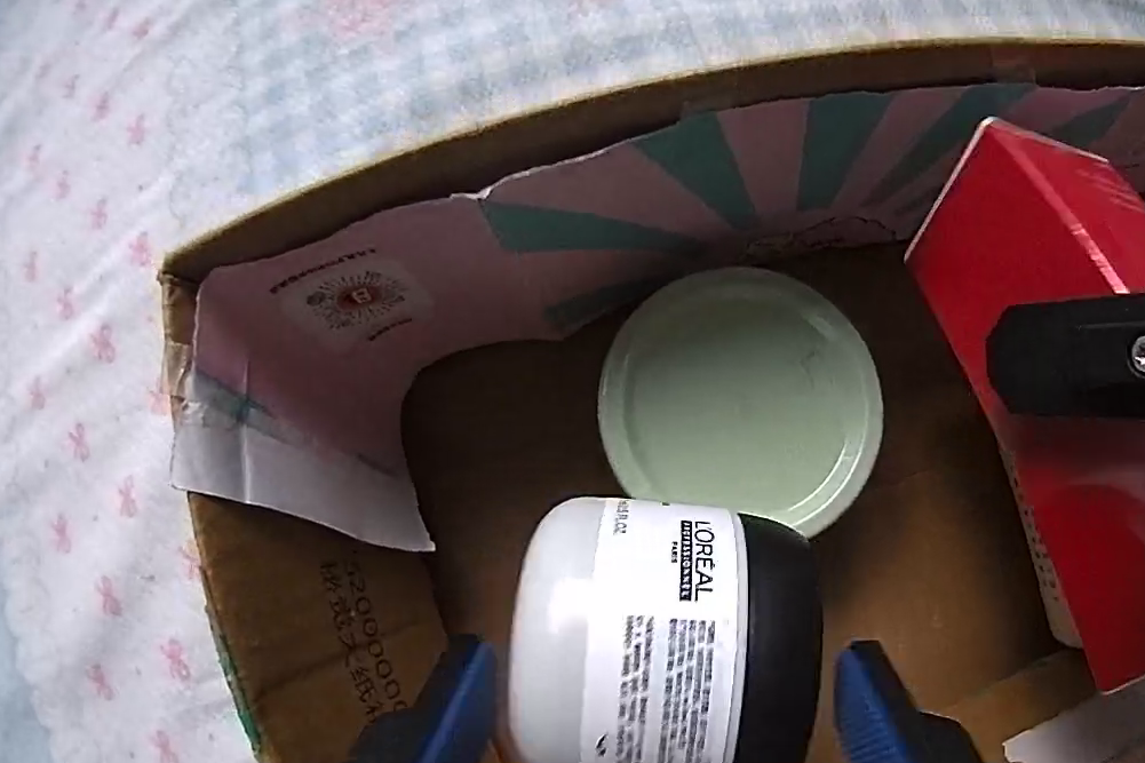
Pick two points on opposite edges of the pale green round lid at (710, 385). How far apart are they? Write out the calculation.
Physical size ≈ 6.7 cm
Opposite edges: (605, 363), (881, 423)
Size in pixels = √((881 - 605)² + (423 - 363)²) = 282 px
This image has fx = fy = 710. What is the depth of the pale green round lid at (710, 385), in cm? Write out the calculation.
Depth = focal length · physical size / size in pixels = 710 · 6.7 / 282 = 16.9 cm
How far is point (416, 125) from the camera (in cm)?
20.2
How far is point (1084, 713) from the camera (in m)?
0.153
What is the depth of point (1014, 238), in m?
0.114
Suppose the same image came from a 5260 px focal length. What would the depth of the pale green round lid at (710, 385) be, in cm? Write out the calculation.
Depth = focal length · physical size / size in pixels = 5260 · 6.7 / 282 = 125.0 cm
